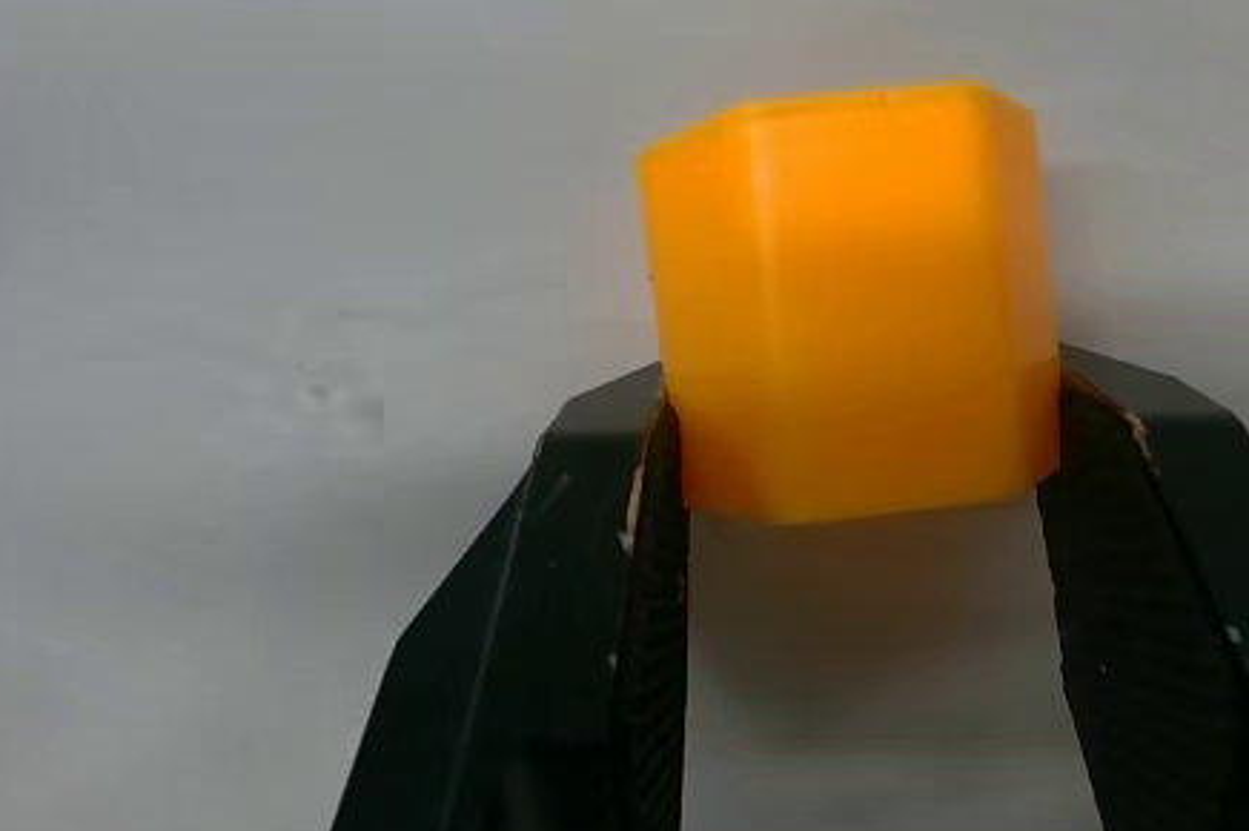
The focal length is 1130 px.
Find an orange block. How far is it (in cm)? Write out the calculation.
Location: (849, 245)
Edge pixels: (831, 94), (876, 513)
Apparent size = sqrt((876 - 831)**2 + (513 - 94)**2) = 421 px
Physical size ~ 2.9 cm
Distance from the camera = focal length * physical size / apparent size = 1130 * 2.9 / 421 = 7.8 cm
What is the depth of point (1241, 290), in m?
0.10
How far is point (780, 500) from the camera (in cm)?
7.9
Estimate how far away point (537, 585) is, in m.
0.07
